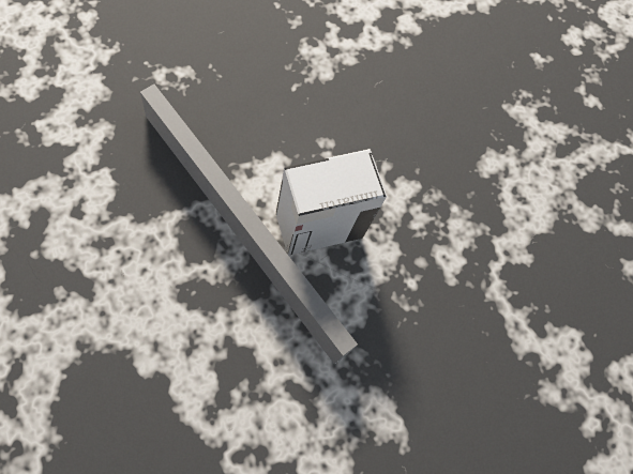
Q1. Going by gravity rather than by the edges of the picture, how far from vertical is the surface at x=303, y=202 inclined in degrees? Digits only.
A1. 89

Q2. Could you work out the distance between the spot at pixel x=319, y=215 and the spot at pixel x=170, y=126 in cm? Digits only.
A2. 9

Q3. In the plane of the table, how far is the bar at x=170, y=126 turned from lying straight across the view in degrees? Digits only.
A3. 52

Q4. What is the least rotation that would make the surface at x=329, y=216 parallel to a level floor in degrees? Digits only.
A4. 90

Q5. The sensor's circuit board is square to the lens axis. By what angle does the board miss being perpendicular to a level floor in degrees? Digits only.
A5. 69

